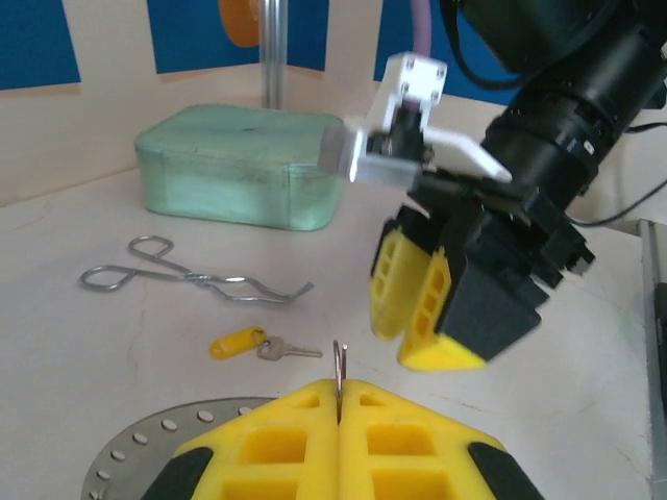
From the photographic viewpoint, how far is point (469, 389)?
1.061 ft

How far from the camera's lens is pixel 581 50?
0.636ft

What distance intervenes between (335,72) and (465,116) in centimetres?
28.0

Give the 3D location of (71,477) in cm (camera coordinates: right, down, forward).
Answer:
(-15.7, 13.7, 24.3)

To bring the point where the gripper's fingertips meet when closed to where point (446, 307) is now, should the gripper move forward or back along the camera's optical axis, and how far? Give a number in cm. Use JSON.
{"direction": "forward", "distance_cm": 8.7}

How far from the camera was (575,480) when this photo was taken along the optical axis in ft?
0.868

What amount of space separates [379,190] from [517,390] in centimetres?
39.2

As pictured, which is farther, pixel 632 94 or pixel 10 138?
pixel 10 138

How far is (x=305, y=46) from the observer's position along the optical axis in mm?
833

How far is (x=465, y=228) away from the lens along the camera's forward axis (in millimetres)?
183

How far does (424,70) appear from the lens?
0.159 m

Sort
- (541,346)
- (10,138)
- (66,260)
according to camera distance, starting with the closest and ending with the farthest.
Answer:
1. (541,346)
2. (66,260)
3. (10,138)

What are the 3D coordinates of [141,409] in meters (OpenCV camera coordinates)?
(-0.135, 0.113, 0.285)

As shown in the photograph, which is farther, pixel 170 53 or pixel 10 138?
pixel 170 53

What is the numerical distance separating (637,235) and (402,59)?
61.8 centimetres

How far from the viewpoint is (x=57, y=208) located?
0.522m

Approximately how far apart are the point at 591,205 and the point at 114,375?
0.707 m

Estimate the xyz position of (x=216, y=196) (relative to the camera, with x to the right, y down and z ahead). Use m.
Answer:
(-0.144, -0.065, 0.502)

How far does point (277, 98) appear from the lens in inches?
35.36

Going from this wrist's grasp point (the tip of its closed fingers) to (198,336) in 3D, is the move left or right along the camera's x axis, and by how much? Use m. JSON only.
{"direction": "left", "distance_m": 0.118}

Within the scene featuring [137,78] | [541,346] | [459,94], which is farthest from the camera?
[459,94]

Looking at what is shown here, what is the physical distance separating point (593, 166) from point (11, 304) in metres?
0.458

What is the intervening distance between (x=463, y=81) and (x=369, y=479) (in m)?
0.745

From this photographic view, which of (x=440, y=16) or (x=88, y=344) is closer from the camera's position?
(x=88, y=344)

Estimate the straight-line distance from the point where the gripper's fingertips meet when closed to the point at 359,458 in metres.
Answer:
0.033

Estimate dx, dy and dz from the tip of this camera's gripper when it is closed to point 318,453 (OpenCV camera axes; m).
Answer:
(-0.004, -0.003, -0.031)

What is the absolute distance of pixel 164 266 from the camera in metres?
0.432
